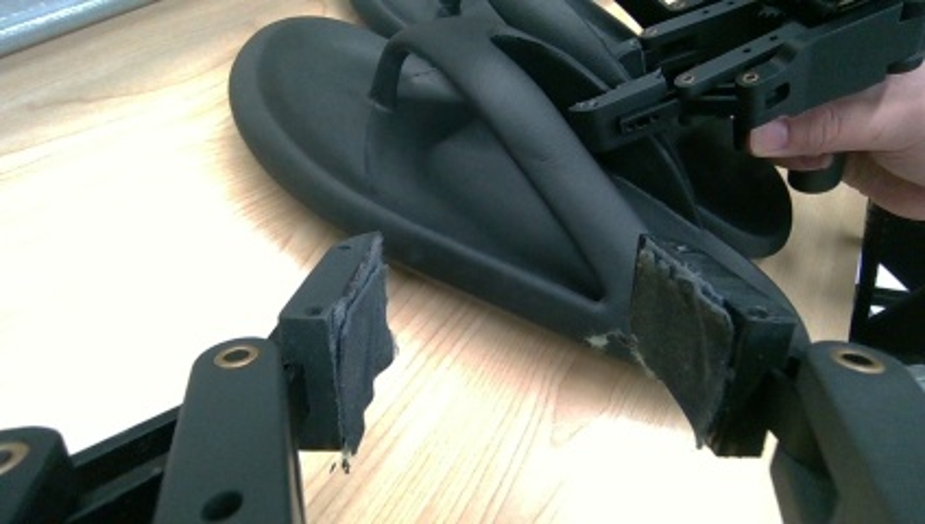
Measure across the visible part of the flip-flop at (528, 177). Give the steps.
Physical span ≈ 25.5 cm
Edge pixels: (241, 53), (774, 284)
Span in pixels = √((774 - 241)² + (284 - 53)²) = 581 px
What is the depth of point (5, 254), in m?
0.14
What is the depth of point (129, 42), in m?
0.19
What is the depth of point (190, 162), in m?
0.18
